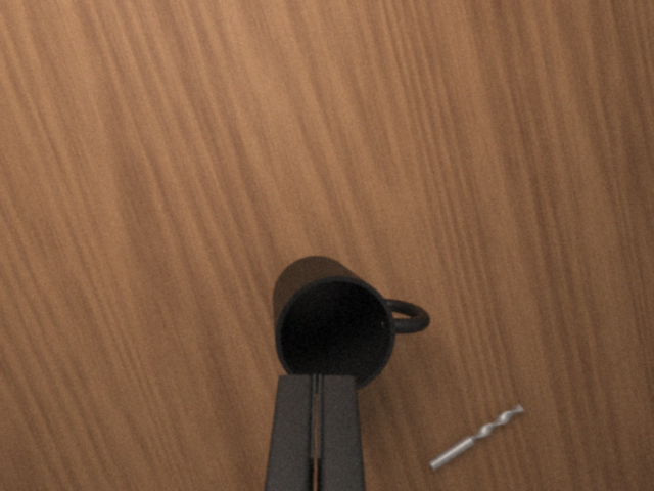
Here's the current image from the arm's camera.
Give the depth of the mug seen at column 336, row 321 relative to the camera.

Approximately 12.9 inches.

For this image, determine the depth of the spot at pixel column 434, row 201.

Approximately 13.2 inches.

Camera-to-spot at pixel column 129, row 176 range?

Approximately 11.7 inches.

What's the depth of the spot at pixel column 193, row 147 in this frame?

Approximately 11.9 inches.

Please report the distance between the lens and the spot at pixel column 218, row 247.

Approximately 12.3 inches.

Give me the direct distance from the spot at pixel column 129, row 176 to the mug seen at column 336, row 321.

Approximately 7.6 inches.

